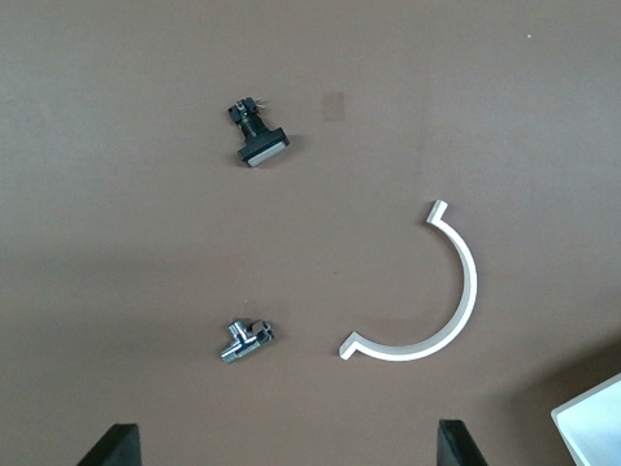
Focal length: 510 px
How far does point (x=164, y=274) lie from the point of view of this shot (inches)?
21.2 in
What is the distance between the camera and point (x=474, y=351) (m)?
0.544 m
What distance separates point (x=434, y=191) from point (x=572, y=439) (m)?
0.293 m
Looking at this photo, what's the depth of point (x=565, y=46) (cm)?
51.4 cm
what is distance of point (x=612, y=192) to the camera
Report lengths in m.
0.527 m
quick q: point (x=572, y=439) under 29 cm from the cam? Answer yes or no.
no
